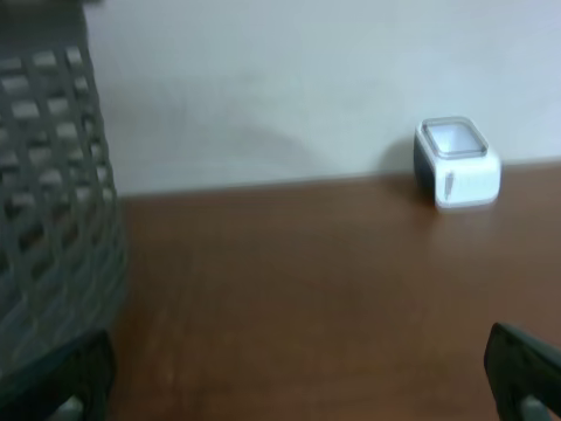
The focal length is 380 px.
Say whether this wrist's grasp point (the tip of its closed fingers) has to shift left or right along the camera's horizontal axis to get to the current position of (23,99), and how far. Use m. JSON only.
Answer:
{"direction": "left", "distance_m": 0.160}

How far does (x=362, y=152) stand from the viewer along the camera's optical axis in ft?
2.037

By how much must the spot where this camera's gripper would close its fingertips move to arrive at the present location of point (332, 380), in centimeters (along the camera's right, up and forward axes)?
(3.6, -9.7, 19.4)

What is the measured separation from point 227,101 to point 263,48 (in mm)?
96

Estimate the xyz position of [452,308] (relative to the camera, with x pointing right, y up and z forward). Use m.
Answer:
(0.159, -0.090, 0.341)

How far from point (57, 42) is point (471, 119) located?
0.560m

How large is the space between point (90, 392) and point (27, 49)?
23.9 cm

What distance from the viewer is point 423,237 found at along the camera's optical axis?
446mm

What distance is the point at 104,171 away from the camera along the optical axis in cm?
33.7

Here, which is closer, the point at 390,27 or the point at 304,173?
the point at 390,27

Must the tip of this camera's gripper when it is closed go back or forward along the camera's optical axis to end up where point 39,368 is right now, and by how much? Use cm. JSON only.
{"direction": "back", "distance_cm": 2.1}

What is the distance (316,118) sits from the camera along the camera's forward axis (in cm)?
59.9

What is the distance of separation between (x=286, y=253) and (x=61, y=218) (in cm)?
24.4

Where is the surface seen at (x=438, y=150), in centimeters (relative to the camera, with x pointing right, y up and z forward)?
(21.7, 8.2, 50.7)

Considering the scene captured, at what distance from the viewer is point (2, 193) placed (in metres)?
0.216

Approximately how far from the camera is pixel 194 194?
2.054 ft

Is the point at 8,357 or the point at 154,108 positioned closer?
the point at 8,357

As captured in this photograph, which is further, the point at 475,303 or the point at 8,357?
the point at 475,303

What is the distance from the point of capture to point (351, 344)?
31.8 centimetres

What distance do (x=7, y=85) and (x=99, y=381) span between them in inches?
8.13

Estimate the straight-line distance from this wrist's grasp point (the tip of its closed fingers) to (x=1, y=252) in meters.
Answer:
0.198

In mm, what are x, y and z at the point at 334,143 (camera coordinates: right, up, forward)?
(89, 109, 616)

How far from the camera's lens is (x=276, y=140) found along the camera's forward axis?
617 mm

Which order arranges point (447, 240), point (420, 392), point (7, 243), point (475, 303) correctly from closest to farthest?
point (7, 243)
point (420, 392)
point (475, 303)
point (447, 240)

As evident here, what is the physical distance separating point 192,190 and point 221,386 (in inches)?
15.65

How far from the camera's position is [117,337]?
358 mm

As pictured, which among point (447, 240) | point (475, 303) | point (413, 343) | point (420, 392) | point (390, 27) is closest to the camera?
point (420, 392)
